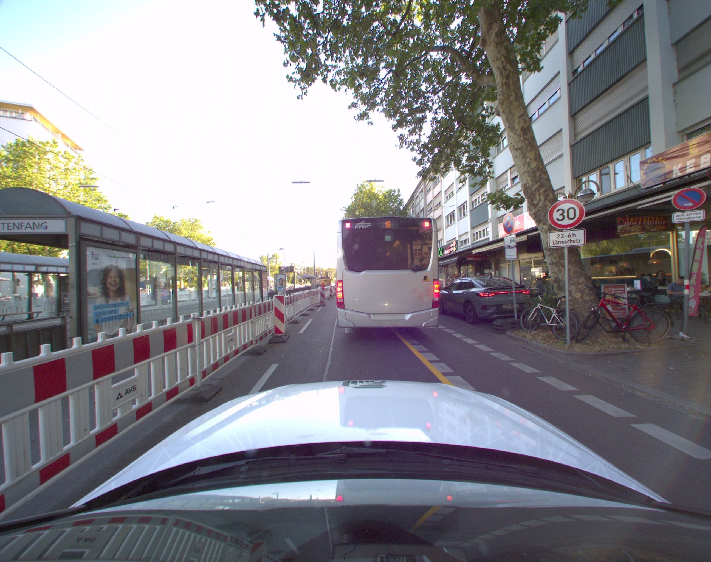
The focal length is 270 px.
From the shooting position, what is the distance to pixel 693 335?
5667 millimetres

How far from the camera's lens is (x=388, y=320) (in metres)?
6.37

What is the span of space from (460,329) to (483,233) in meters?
15.6

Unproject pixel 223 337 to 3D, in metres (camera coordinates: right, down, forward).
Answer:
(-2.30, 0.96, 4.48)

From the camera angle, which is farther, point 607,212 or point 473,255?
point 473,255

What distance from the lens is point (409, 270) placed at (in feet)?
20.9

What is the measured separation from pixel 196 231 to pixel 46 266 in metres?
51.3

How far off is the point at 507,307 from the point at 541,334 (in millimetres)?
2006

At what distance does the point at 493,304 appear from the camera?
829cm

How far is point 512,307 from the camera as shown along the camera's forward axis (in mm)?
7848

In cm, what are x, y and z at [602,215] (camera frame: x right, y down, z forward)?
(801, -209, 879)

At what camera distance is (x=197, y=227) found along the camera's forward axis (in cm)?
6700

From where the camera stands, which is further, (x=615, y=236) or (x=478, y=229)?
(x=478, y=229)

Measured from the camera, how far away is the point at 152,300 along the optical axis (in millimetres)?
2917

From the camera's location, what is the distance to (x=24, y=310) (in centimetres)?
1272

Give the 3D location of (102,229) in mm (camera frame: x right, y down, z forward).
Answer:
(-4877, -935, 5035)

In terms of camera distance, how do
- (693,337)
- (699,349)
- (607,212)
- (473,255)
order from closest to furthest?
(699,349) → (693,337) → (607,212) → (473,255)

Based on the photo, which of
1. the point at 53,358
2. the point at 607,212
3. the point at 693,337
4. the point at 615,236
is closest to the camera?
the point at 53,358

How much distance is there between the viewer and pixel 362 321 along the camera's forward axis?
21.1ft

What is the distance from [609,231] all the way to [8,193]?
16.9 meters

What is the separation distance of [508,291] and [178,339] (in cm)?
847

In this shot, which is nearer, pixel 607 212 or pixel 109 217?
pixel 109 217

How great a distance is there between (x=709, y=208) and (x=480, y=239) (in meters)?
13.7
